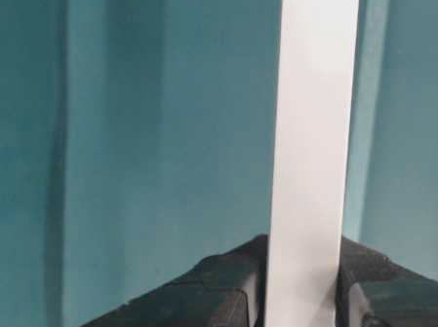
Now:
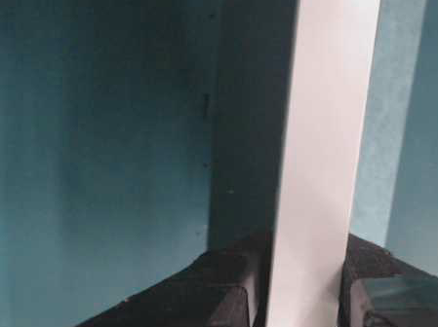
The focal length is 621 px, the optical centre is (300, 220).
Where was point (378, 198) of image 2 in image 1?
[364, 145]
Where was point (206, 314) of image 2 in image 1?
on the gripper
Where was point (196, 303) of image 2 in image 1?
on the gripper
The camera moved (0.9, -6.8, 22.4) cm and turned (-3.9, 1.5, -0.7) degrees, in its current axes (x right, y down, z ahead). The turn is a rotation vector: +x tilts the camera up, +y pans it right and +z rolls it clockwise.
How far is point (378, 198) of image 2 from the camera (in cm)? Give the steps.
In image 1: (364, 145)
Lens distortion: small
With the camera's turn undone = (364, 145) rotated by (3.9, -1.5, 0.7) degrees = (349, 103)
Shift in y = 103 - 198 = -95 px
Pixels from centre = 103 - 220 = -117 px
Depth = (focal length * move down - pixels from centre * move ahead) / shift = (621 * (-6.8) - (-117) * 22.4) / (-95) = (-4222.8 - (-2620.8)) / (-95) = -1602 / (-95) = 16.9 cm
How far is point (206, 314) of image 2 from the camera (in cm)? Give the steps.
In image 1: it moves with the camera, so can't triangulate
Estimated depth: about 10.4 cm
